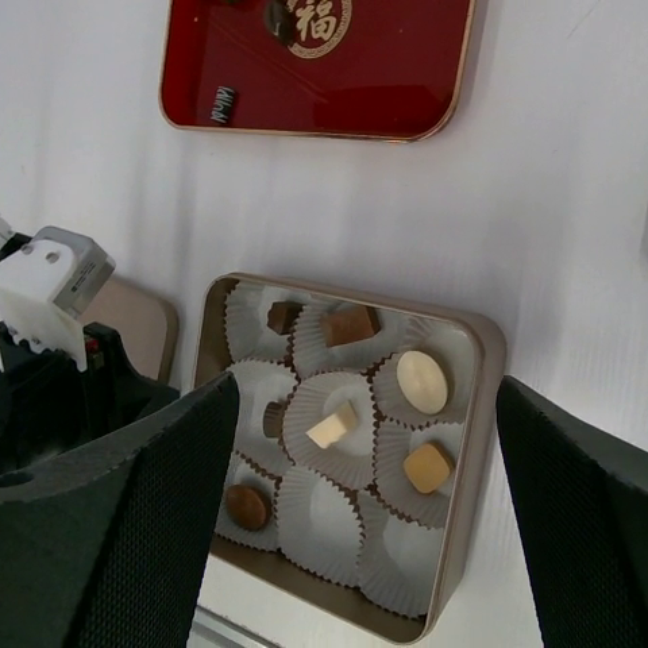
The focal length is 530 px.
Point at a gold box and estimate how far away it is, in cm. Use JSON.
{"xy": [473, 473], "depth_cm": 29.5}
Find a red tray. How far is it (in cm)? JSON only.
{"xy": [321, 81], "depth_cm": 36.0}
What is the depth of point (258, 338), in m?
0.371
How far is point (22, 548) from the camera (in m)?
0.059
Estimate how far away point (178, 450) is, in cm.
10.4
